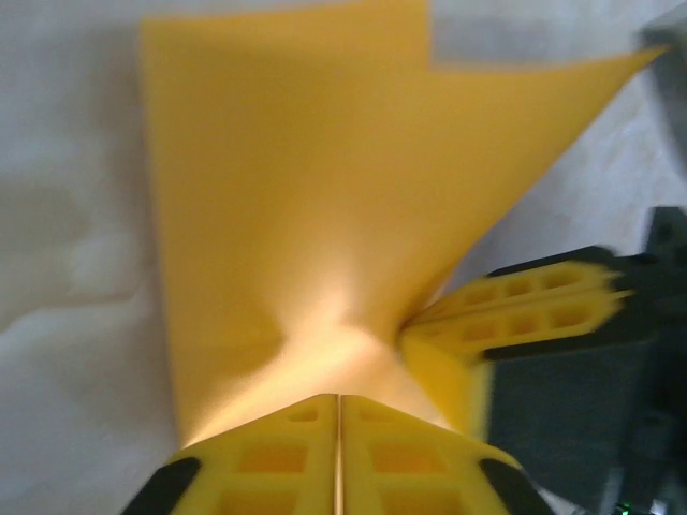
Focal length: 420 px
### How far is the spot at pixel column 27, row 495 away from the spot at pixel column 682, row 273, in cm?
Just about 16.1 cm.

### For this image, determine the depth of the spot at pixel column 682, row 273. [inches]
It's about 4.4 in away.

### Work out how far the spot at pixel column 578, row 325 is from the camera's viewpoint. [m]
It's 0.103 m away.

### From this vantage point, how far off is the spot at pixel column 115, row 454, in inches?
The depth is 3.6 in.

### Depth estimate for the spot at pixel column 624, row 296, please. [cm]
It's roughly 10.5 cm from the lens.

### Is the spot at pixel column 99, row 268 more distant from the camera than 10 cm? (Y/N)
N

